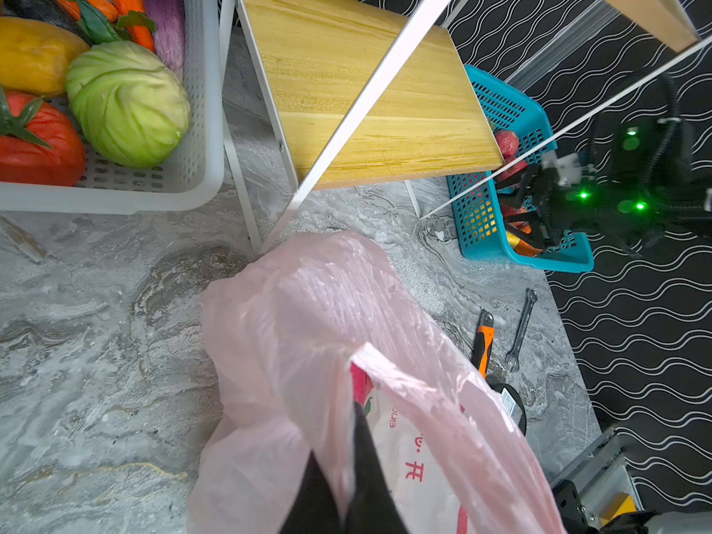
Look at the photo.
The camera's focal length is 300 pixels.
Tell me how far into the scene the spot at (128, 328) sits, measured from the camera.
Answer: In camera coordinates, the spot at (128, 328) has a depth of 276 mm.
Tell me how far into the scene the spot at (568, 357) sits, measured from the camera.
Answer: In camera coordinates, the spot at (568, 357) has a depth of 629 mm.
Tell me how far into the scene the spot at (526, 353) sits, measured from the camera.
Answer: In camera coordinates, the spot at (526, 353) has a depth of 564 mm.
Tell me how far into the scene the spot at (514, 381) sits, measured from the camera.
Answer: In camera coordinates, the spot at (514, 381) has a depth of 527 mm.
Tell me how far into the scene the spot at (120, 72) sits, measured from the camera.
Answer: In camera coordinates, the spot at (120, 72) has a depth of 231 mm.
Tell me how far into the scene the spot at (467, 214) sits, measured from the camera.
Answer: In camera coordinates, the spot at (467, 214) has a depth of 522 mm.
